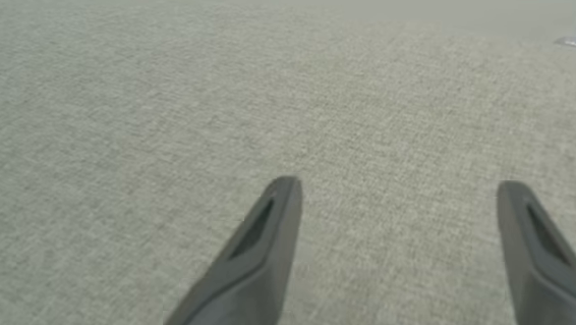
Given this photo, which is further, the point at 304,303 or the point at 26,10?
the point at 26,10

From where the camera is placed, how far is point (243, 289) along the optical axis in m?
0.08

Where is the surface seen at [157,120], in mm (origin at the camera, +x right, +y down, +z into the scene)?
(-45, -15, 191)

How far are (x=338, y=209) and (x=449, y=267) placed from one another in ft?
0.12

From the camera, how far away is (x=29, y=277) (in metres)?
0.14

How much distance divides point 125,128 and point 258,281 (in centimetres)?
12.1

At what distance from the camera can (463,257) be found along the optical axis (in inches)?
4.67

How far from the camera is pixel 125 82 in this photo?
221 mm

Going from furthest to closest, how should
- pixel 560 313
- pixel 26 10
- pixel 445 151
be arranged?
pixel 26 10 > pixel 445 151 > pixel 560 313

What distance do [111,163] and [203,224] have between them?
0.153ft

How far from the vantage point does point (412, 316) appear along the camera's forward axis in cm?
10.8

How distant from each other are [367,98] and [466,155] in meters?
0.05

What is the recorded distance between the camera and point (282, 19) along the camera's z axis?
0.28m

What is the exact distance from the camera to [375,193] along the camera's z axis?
0.469 feet

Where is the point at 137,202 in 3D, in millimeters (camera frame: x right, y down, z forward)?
(-42, 11, 155)

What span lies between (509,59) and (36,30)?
237mm

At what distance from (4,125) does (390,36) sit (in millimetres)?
162

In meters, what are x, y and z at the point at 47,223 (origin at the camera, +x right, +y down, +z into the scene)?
(-0.064, 0.017, 0.153)

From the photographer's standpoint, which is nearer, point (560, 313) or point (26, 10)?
point (560, 313)

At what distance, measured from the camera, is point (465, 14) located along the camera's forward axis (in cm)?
52.3

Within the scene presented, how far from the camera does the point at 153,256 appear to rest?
13.6cm

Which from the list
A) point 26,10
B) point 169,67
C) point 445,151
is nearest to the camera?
point 445,151

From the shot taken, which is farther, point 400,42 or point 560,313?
point 400,42
